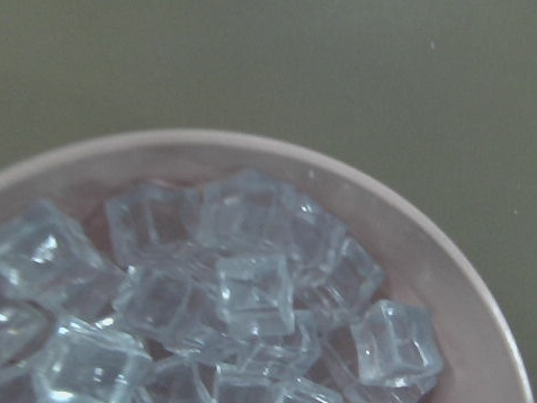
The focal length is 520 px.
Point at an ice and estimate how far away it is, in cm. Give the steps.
Position in the image: (89, 369)
Edge pixels: (40, 360), (134, 387)
Size in pixels = sqrt((134 - 40)^2 + (387 - 360)^2) = 98 px
Real size: about 2.9 cm
Distance = focal length * real size / size in pixels = 520 * 2.9 / 98 = 15.4 cm
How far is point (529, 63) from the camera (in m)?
0.278
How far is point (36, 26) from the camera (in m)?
0.218
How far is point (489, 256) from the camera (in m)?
0.269
